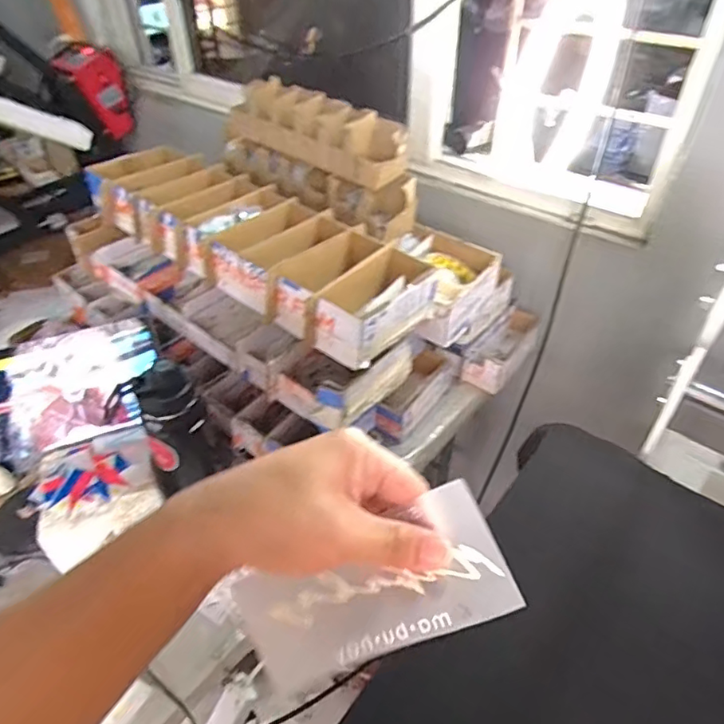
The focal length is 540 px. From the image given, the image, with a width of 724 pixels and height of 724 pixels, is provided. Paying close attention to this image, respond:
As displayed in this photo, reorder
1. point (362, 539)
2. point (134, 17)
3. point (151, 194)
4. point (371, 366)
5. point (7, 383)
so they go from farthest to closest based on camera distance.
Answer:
point (134, 17) → point (151, 194) → point (7, 383) → point (371, 366) → point (362, 539)

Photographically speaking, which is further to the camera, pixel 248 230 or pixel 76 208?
pixel 76 208

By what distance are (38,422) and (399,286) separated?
541 mm

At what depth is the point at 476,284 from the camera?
82.4 cm

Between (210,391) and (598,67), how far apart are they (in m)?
1.165

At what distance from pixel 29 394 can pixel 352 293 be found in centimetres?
48.8

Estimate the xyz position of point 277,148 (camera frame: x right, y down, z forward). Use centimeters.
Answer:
(-14.7, -37.3, 93.8)

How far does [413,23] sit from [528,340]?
586mm

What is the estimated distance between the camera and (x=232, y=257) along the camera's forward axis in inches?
29.46

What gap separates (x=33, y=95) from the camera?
160.1 centimetres

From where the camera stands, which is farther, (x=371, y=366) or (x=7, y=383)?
(x=7, y=383)

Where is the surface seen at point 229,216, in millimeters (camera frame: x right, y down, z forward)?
(-209, -229, 844)

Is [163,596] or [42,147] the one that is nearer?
[163,596]

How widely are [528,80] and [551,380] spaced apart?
0.572m

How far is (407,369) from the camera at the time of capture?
0.760 metres

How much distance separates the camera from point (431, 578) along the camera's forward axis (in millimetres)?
278

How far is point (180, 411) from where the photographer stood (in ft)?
2.124

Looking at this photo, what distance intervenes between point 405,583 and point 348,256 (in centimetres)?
56.8

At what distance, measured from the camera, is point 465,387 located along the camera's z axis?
1.028 meters

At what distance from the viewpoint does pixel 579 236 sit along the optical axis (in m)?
0.867

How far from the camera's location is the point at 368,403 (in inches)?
28.21

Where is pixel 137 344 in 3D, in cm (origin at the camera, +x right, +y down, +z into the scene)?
(-33.3, -2.5, 79.5)

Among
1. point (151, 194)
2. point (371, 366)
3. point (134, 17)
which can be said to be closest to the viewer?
point (371, 366)
